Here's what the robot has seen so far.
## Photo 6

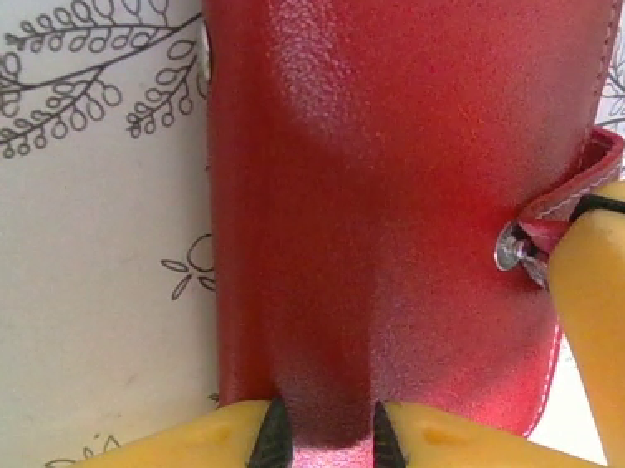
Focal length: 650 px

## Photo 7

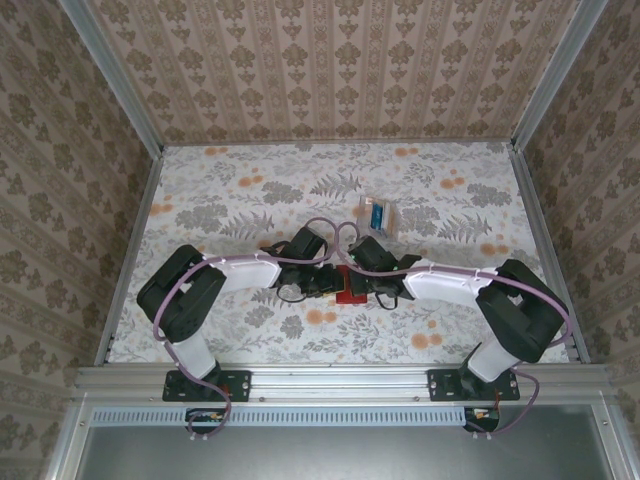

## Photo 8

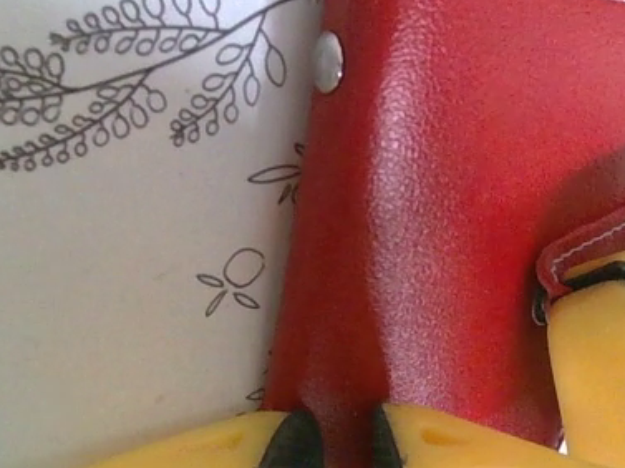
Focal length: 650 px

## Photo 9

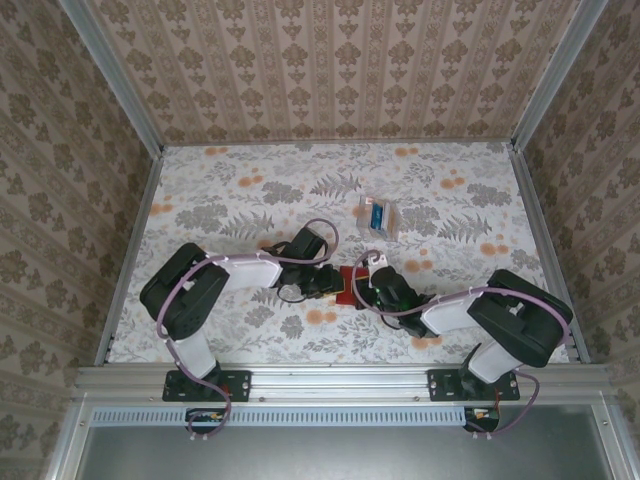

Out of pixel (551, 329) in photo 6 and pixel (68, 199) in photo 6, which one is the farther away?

pixel (551, 329) in photo 6

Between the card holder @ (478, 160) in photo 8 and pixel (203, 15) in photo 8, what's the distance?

1.6 inches

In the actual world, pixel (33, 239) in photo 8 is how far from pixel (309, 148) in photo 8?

1.3 inches

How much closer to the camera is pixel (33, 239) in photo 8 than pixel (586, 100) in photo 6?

1.7 inches

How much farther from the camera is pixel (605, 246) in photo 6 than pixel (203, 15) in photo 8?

0.8 inches

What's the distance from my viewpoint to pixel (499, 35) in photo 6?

3.5 inches

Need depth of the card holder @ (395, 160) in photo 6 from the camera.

3.4 inches

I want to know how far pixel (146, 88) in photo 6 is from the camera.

2.9 inches

